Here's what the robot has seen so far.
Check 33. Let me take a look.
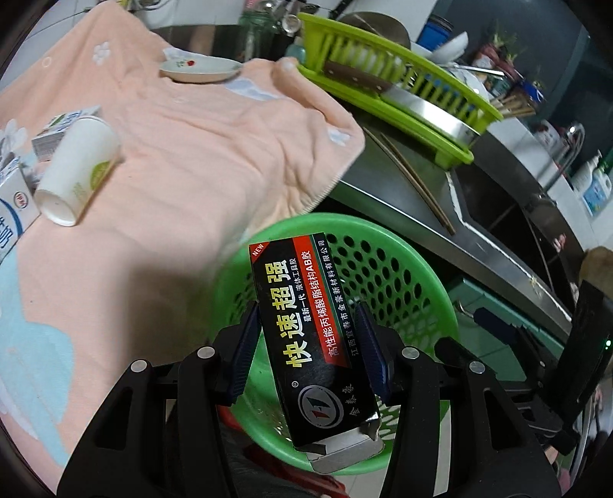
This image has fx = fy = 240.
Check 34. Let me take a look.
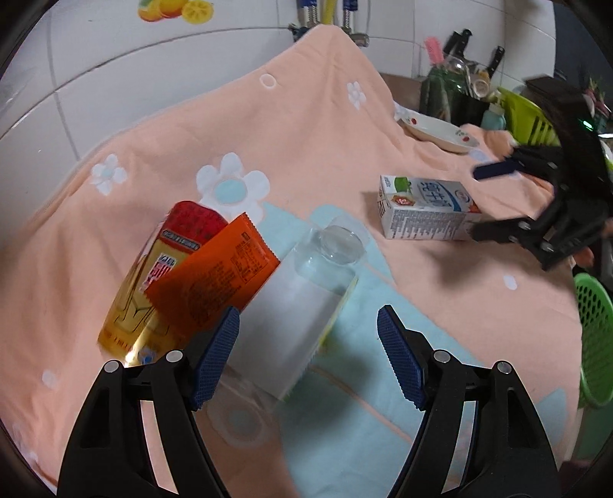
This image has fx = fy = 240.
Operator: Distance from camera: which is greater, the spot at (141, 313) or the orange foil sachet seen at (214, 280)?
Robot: orange foil sachet seen at (214, 280)
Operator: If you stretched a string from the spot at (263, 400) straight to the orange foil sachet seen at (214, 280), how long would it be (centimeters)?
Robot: 9.2
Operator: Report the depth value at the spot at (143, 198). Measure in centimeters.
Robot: 16.9
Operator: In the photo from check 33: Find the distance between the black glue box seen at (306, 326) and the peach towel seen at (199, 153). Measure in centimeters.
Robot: 20.1
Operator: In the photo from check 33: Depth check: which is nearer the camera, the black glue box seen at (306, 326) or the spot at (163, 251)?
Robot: black glue box seen at (306, 326)
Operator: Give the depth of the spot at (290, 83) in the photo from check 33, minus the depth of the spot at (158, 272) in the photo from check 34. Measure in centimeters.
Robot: 21.7
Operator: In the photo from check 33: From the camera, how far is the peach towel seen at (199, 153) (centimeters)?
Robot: 21.0
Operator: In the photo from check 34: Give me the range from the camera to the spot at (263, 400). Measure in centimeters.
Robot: 13.9
